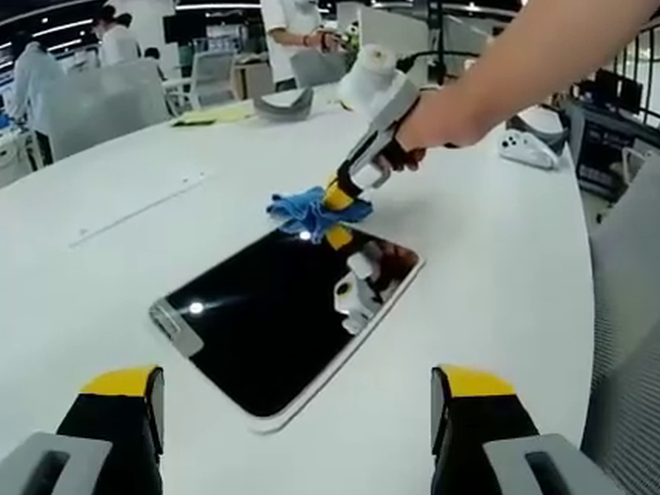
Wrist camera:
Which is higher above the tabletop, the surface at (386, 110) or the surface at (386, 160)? the surface at (386, 110)
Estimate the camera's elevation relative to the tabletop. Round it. 21 cm
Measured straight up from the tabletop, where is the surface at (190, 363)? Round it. 0 cm
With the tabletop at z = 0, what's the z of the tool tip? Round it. 10 cm
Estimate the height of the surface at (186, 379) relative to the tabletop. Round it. 0 cm
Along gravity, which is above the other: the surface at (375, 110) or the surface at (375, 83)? the surface at (375, 83)
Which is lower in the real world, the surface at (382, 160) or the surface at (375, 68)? the surface at (382, 160)
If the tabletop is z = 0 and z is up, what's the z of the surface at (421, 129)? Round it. 13 cm
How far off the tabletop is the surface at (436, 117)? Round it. 14 cm
